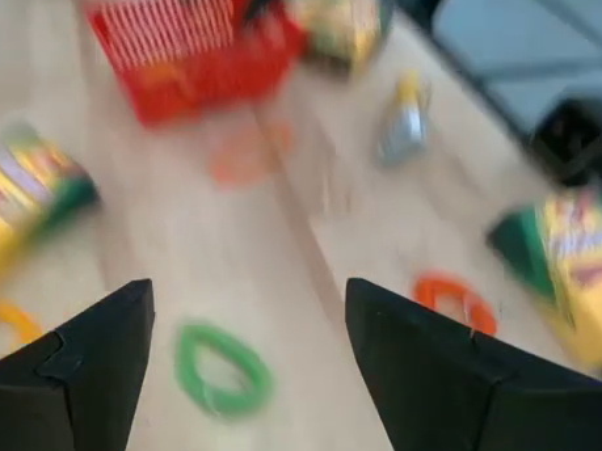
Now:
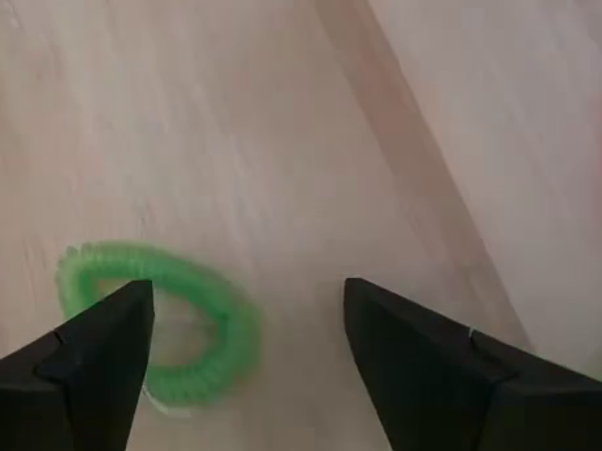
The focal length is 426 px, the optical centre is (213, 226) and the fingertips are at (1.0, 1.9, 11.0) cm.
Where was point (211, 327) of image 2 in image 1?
[248, 379]
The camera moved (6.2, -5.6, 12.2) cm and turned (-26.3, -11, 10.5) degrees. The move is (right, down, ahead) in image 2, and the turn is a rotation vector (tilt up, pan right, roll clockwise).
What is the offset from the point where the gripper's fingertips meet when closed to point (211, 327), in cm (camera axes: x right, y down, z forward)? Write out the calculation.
Same point in image 1: (248, 379)
Lens distortion: small
With the camera's turn undone = (248, 379) rotated by (26.3, 11, -10.5) degrees = (339, 163)
Disparity in y = 163 - 327 = -164 px
Pixels from centre = 163 - 226 = -63 px
Depth = (focal length * move down - pixels from centre * move ahead) / disparity = (426 * (-5.6) - (-63) * 12.2) / (-164) = (-2385.6 - (-768.6)) / (-164) = -1617 / (-164) = 9.9 cm
Right of the camera = (x - centre x) * depth / focal length = (211 - 213) * 9.9 / 426 = 0.0 cm
Down from the camera = (y - centre y) * depth / focal length = (327 - 226) * 9.9 / 426 = 2.3 cm
Offset = (right, down, depth) - fingertips = (0.0, 2.3, 9.9) - (1.0, 1.9, 11.0) = (-1.0, 0.4, -1.1) cm
Between the fingers? yes
